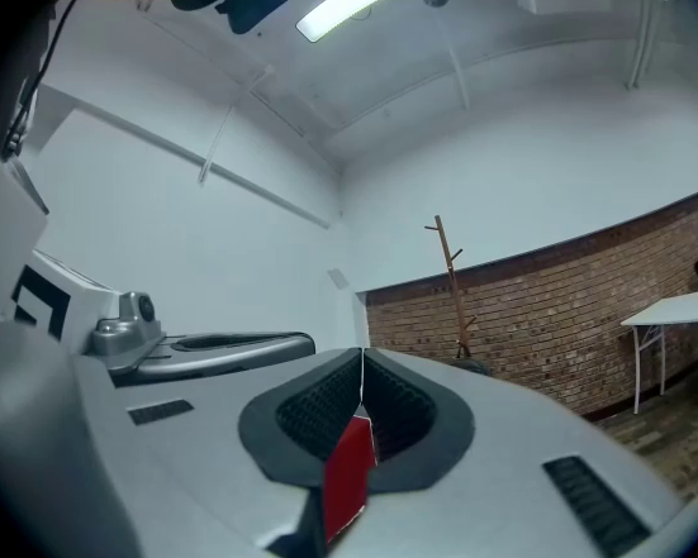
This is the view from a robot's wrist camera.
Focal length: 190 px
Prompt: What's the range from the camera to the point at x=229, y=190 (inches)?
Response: It's 46.3 in away.

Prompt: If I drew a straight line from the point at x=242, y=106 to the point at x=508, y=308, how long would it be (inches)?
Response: approx 111.1 in

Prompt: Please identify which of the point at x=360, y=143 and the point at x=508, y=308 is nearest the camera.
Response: It looks like the point at x=508, y=308 is nearer.

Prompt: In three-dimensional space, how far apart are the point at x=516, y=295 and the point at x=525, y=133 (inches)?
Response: Best guess: 56.8 in.

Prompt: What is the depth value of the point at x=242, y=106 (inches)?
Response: Roughly 48.3 in.

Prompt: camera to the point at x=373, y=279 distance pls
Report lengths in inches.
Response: Somewhere near 70.4 in.

